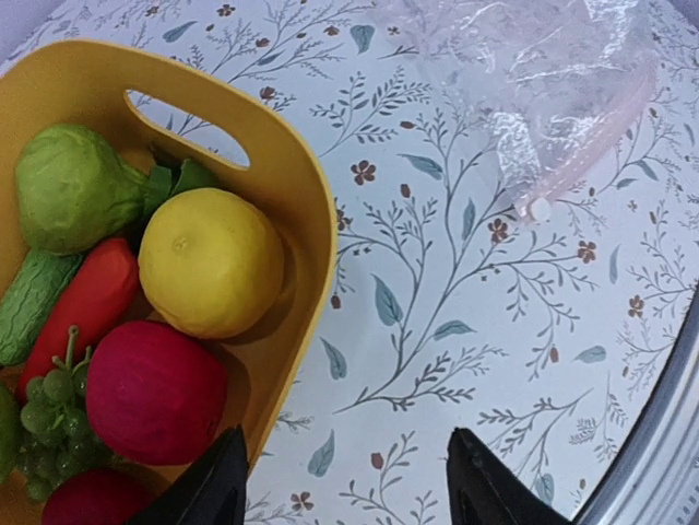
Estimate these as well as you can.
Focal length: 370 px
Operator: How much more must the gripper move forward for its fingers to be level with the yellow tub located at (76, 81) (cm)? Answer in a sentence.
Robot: The forward distance from the fingertips along the gripper's axis to the yellow tub located at (76, 81) is 11.3 centimeters.
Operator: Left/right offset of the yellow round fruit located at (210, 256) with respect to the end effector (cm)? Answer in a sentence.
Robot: Lining my fingers up with the yellow round fruit located at (210, 256) takes a sideways move of 6.0 centimeters to the left.
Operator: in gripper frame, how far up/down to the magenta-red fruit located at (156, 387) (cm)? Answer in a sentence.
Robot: The up/down move of the end effector in its own frame that lines it up with the magenta-red fruit located at (156, 387) is 2.8 centimeters down.
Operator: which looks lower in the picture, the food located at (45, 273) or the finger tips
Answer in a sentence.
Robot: In the picture, the finger tips appear lower than the food located at (45, 273).
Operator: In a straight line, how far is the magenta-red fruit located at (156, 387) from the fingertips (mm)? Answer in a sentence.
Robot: The Euclidean distance from the gripper fingertips to the magenta-red fruit located at (156, 387) is 100 millimeters.
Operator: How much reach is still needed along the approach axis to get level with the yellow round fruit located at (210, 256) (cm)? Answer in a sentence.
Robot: The forward offset of the yellow round fruit located at (210, 256) from the gripper's fingertips along the gripper's pointing direction is 7.8 centimeters.
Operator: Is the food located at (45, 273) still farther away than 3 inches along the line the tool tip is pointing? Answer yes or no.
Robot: yes
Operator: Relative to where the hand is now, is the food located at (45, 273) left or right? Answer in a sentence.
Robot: In the photo, the food located at (45, 273) is found to the left of the gripper.
